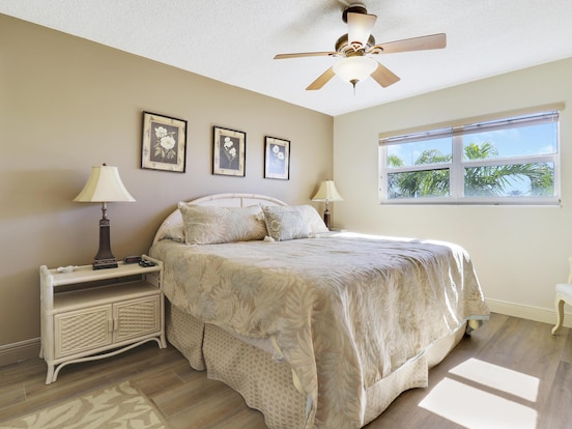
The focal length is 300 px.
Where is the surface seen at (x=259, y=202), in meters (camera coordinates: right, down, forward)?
(-0.32, -0.14, 3.53)

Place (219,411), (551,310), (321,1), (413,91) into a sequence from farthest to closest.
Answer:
(413,91) → (551,310) → (321,1) → (219,411)

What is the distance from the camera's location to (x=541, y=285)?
9.56 feet

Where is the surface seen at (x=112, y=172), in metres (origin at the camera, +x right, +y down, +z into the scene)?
(-1.29, -0.31, 2.20)

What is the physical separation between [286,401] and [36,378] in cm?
167

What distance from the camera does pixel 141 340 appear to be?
2198 mm

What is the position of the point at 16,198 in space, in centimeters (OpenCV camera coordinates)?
(-193, -12, 210)

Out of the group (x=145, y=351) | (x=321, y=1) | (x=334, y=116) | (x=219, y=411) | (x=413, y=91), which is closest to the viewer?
(x=219, y=411)

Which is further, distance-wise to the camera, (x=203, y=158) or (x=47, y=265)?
(x=203, y=158)

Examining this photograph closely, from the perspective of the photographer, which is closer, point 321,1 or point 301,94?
point 321,1

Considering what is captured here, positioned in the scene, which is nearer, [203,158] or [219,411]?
[219,411]

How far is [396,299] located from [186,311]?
4.42 ft

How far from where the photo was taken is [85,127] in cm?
237

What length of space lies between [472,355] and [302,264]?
162cm

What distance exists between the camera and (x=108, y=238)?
2.26 meters

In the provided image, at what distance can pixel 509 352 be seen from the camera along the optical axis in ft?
7.53

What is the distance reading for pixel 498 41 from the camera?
244 cm

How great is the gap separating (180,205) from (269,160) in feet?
4.72

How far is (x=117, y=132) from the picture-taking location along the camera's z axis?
8.34 feet

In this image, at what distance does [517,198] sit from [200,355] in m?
3.33

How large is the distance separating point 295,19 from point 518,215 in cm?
279

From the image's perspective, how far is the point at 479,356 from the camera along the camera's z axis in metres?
2.23

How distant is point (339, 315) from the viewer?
128 cm
